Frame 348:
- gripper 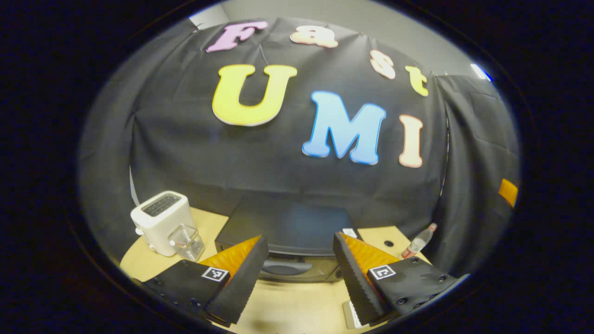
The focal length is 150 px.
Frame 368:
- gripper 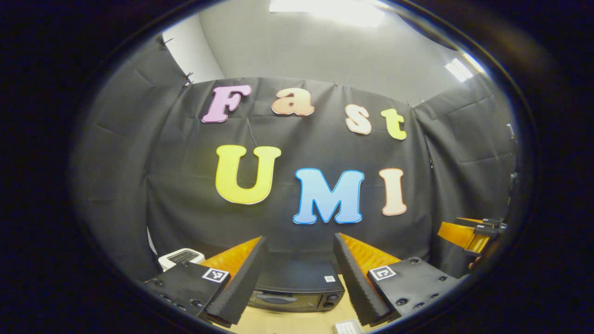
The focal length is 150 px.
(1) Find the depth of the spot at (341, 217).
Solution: 0.645 metres
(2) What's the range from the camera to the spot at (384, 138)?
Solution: 0.686 metres
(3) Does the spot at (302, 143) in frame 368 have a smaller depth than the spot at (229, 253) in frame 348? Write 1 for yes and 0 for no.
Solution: 0
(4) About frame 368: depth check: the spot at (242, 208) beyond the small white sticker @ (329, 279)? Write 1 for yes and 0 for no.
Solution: 1
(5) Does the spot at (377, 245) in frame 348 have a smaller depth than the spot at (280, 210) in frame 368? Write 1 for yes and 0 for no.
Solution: 1
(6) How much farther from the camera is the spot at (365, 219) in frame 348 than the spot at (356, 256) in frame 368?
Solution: 0.595 metres
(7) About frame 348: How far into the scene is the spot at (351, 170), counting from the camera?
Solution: 0.591 metres
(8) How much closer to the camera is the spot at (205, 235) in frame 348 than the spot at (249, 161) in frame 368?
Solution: 0.261 metres
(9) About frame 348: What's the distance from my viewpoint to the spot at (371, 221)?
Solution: 0.692 metres
